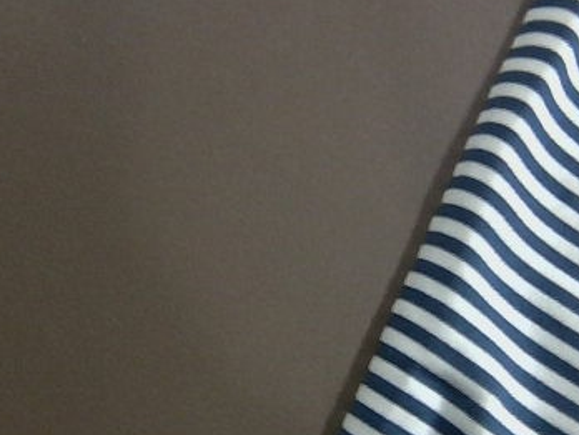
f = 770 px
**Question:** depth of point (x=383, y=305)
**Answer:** 16.5 cm.

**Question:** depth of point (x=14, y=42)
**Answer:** 16.7 cm.

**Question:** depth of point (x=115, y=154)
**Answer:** 16.5 cm.

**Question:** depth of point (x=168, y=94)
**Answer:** 16.8 cm.

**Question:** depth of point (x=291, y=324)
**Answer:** 16.3 cm.

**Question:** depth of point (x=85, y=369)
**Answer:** 15.8 cm.

